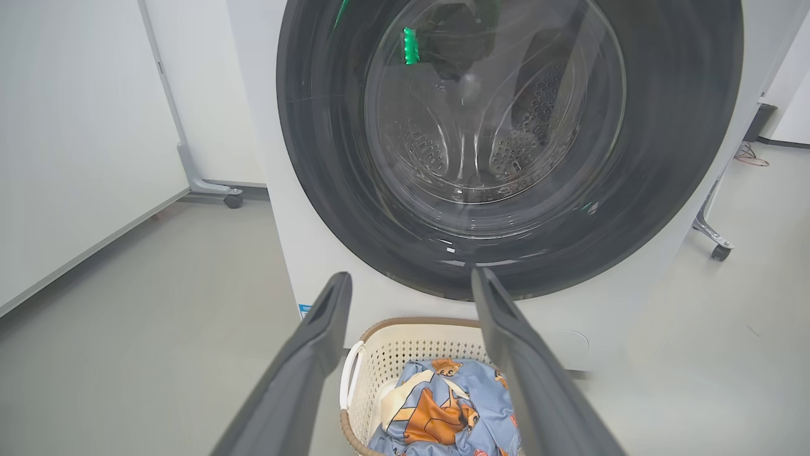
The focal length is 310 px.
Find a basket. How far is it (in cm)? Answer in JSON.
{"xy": [400, 341], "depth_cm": 54.1}
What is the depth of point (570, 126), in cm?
38.7
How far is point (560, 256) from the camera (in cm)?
40.6
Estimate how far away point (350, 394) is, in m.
0.423
